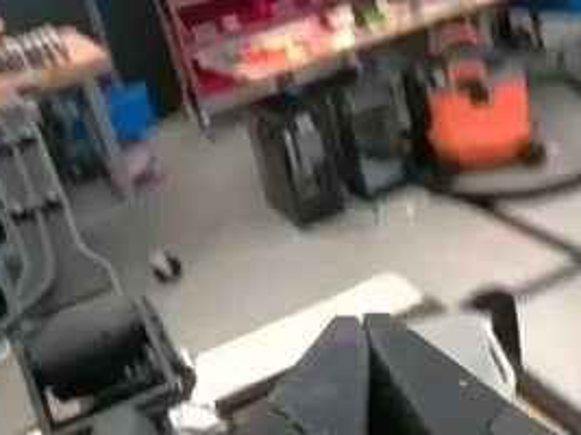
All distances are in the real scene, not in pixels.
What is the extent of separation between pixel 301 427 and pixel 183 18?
4566 mm

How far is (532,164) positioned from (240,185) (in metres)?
1.495

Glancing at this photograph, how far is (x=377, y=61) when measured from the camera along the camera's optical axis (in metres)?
3.270

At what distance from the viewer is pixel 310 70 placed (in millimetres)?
3231

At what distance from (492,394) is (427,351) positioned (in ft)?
0.046

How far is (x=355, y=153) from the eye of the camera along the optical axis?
3.187 m

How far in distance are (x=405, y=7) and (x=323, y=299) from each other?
63.94 inches

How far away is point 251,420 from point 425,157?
335.8 cm

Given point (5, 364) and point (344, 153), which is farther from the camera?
point (344, 153)

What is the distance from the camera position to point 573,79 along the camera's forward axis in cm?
326.3

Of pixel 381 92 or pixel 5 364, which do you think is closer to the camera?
pixel 5 364

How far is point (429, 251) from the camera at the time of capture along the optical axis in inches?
106.65

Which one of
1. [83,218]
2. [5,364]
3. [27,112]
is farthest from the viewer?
[83,218]

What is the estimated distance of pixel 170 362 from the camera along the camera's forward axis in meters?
0.408

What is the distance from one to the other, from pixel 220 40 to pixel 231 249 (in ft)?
6.231

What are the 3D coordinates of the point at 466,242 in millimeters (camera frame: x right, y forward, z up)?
(677, 2715, -98)

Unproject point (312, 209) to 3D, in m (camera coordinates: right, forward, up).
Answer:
(0.094, 3.143, 0.033)

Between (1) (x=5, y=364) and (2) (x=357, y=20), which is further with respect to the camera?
(2) (x=357, y=20)

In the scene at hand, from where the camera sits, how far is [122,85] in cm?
459.6

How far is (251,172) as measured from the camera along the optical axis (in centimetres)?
391.3

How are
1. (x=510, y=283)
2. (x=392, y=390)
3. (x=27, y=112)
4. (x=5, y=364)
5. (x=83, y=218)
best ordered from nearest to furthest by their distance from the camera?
(x=392, y=390)
(x=27, y=112)
(x=510, y=283)
(x=5, y=364)
(x=83, y=218)

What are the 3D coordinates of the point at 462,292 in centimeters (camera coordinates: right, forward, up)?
(58.9, 241.9, -25.9)

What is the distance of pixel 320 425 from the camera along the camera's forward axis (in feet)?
0.225
